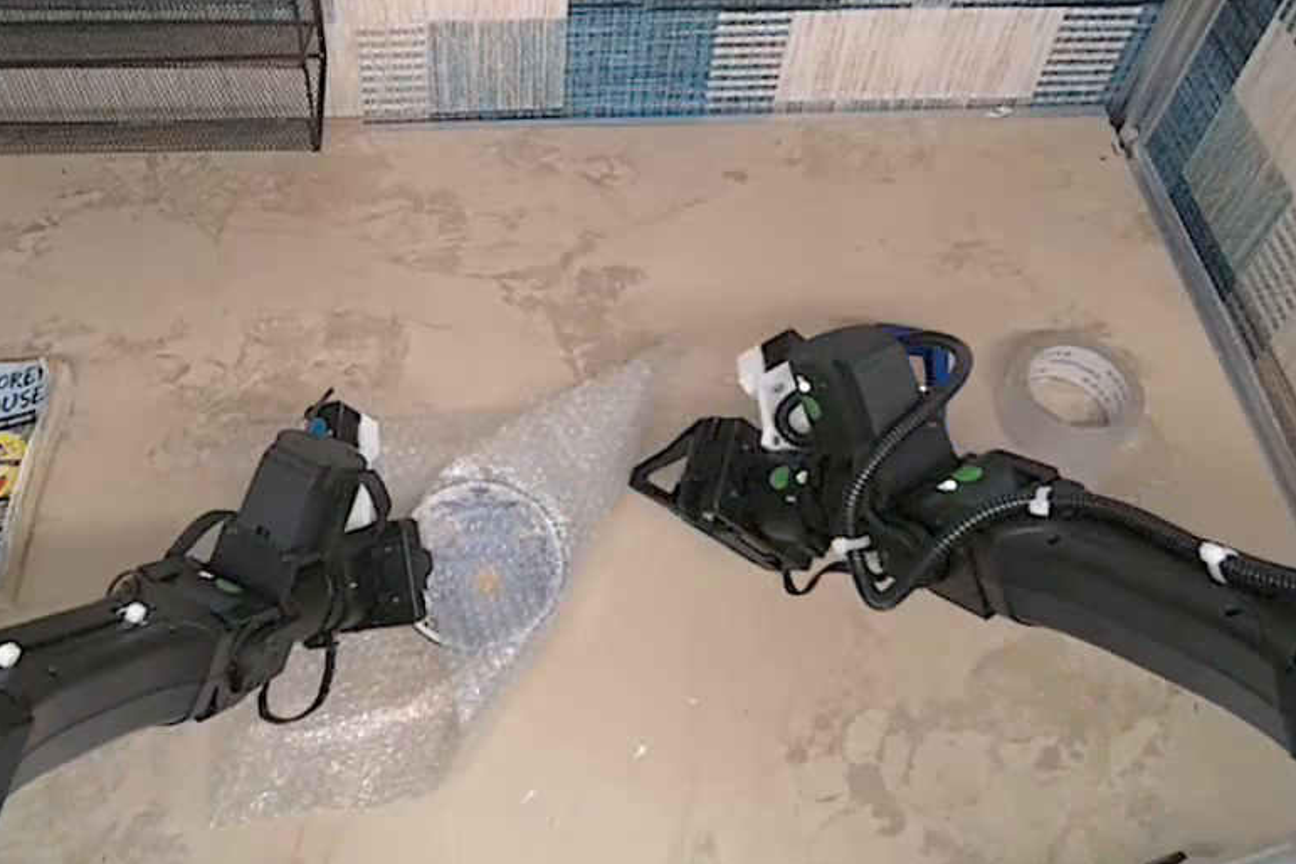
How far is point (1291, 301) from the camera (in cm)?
105.1
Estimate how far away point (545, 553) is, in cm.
88.6
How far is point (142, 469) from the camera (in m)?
1.01
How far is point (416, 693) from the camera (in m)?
0.88
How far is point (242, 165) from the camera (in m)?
1.22
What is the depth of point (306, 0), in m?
1.13
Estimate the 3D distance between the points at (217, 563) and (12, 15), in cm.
64.7
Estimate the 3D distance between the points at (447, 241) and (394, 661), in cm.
38.6
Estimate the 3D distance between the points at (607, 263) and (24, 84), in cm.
57.5
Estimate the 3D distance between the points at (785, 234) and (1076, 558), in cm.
58.3
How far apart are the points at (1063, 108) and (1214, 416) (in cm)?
35.8
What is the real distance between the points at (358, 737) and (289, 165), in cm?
54.6
